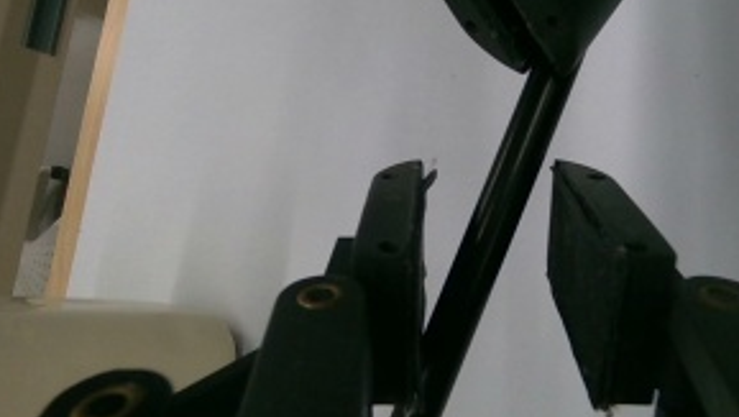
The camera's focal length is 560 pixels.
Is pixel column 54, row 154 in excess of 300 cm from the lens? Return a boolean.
false
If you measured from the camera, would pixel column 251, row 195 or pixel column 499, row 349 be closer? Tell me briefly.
pixel column 499, row 349
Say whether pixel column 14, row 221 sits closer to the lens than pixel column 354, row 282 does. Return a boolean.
false
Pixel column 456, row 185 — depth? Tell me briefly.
About 19.6 cm.
